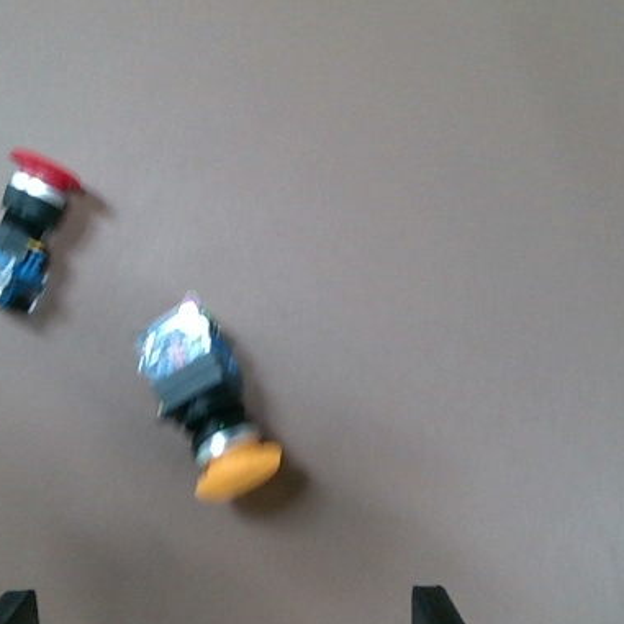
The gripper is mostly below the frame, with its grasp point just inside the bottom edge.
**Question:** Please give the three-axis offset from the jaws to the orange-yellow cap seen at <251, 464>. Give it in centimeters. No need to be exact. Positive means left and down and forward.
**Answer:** (-1, -1, 9)

